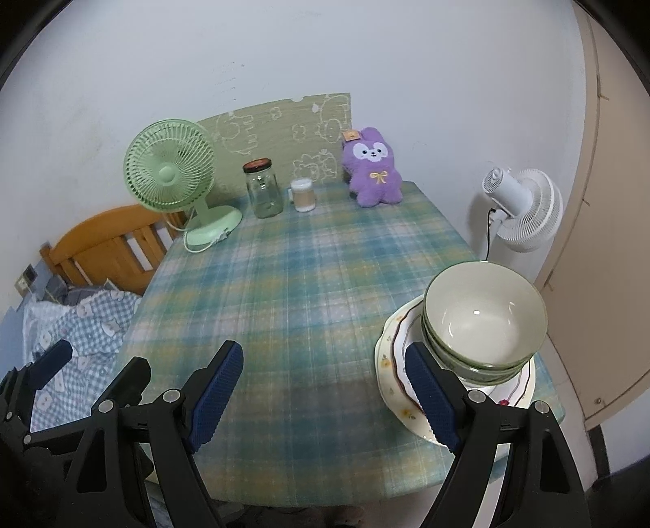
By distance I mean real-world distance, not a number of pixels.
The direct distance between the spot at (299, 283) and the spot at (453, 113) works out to 0.678 m.
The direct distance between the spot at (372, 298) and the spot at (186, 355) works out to 0.310 m.
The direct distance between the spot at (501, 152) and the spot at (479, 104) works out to 0.203 m.
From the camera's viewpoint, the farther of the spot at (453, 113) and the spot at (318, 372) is the spot at (453, 113).
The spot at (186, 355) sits 0.340 m from the camera.
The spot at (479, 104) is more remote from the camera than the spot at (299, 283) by 0.097 m.
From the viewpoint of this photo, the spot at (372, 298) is 0.387 m away.
